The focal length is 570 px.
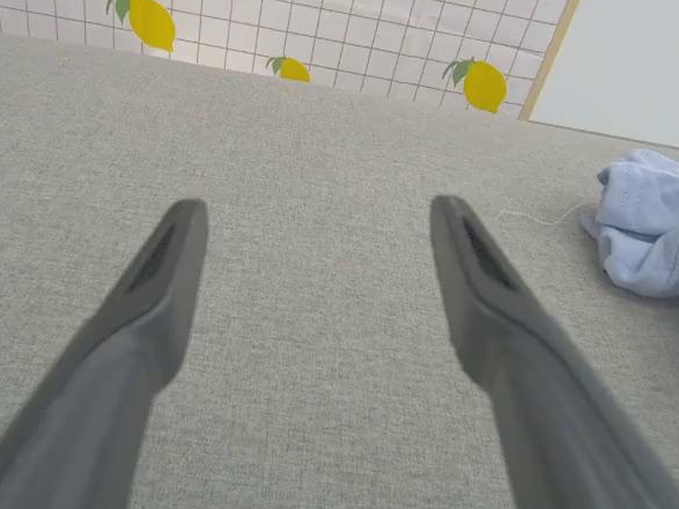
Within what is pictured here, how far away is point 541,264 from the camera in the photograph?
319 mm

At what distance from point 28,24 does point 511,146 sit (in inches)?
33.47

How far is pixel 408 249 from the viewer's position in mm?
304

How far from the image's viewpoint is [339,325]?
25.7 cm

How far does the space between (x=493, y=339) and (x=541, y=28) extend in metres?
0.969

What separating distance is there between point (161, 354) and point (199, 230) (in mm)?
25

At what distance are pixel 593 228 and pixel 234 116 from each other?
0.793ft

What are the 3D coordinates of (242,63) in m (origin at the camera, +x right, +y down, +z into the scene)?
(-0.167, -0.333, 0.930)

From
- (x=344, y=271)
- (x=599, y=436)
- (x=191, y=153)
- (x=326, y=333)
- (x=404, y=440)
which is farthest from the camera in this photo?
(x=191, y=153)

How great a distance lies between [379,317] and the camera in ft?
0.870

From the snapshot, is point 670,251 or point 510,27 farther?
point 510,27

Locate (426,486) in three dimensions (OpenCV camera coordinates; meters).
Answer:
(0.031, 0.082, 0.217)

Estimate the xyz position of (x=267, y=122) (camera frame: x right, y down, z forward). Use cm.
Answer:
(-4.9, -9.3, 37.9)

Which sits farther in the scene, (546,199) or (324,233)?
(546,199)

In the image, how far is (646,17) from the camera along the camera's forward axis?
1068mm

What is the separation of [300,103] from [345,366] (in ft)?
0.790

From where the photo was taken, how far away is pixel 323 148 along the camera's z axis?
364 mm

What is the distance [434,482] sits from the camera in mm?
219

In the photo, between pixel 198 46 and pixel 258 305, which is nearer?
pixel 258 305

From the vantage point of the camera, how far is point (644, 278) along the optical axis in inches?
12.00

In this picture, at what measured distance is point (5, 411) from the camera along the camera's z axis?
0.198 meters

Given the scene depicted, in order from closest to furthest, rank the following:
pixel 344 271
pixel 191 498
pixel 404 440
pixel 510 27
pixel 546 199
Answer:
pixel 191 498, pixel 404 440, pixel 344 271, pixel 546 199, pixel 510 27

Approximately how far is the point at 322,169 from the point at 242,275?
10.6cm
